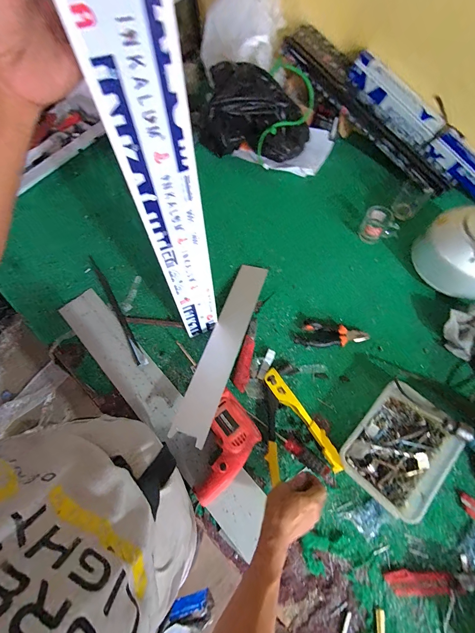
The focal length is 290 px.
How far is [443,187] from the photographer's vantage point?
89.0 cm

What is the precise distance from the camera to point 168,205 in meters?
0.367

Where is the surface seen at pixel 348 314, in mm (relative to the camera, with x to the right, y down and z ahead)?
(289, -5, 760)

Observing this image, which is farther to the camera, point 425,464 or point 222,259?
point 222,259

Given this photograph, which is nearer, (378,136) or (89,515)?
(89,515)

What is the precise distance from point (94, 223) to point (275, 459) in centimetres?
83.9

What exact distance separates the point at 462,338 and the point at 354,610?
1.954 ft

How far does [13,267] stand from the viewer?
829 millimetres

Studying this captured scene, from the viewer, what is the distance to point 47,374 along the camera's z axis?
132.2cm

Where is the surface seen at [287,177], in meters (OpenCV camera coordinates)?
(0.165, -0.461, 0.969)

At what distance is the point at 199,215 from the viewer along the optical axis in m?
0.404

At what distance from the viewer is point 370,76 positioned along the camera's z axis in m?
0.861

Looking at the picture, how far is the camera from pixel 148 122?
0.907ft

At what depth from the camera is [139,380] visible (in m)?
0.685

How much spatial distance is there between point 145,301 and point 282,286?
0.372 metres

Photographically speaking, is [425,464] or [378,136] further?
[378,136]

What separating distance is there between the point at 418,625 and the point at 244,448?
0.413m

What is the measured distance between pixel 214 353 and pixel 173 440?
8.23 inches

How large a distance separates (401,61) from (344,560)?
1.404 metres

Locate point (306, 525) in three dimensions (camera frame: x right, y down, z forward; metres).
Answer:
(0.112, 0.340, 0.475)

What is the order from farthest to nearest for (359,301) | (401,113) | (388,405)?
(401,113) > (359,301) > (388,405)

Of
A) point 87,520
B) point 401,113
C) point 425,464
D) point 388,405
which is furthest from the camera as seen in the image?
point 401,113

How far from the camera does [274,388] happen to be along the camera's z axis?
2.164 ft
